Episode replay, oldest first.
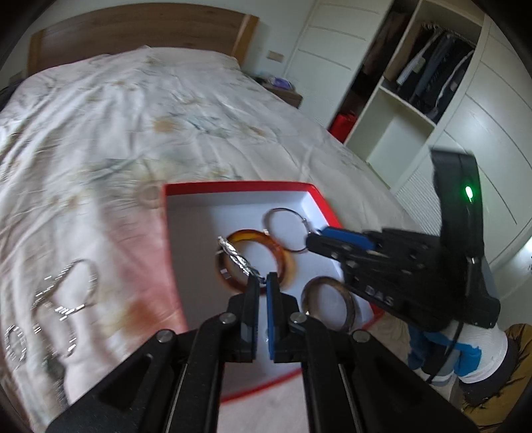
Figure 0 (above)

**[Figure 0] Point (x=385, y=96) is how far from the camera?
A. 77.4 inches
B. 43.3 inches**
B

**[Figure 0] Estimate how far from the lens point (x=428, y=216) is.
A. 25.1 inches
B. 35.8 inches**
B

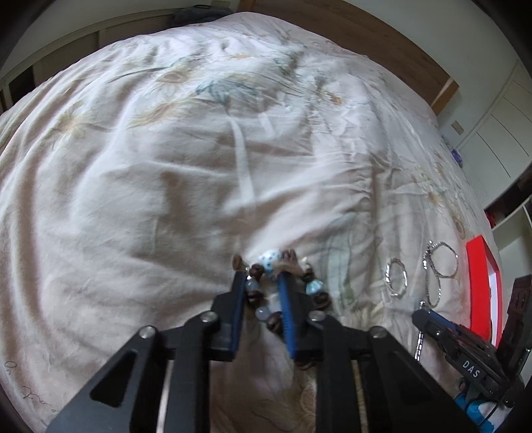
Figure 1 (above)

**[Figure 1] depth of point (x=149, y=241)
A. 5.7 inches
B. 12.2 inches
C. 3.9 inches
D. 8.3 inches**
C

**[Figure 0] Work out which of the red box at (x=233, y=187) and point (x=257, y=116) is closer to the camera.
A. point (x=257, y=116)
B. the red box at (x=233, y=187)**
B

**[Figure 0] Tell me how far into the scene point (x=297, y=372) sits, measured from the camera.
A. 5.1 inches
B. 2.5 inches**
A

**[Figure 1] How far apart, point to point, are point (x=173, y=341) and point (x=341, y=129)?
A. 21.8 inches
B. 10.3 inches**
B

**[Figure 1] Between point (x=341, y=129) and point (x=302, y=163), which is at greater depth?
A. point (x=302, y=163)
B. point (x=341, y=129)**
B

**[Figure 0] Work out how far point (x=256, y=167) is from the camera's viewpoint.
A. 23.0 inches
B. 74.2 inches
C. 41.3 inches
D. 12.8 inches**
D

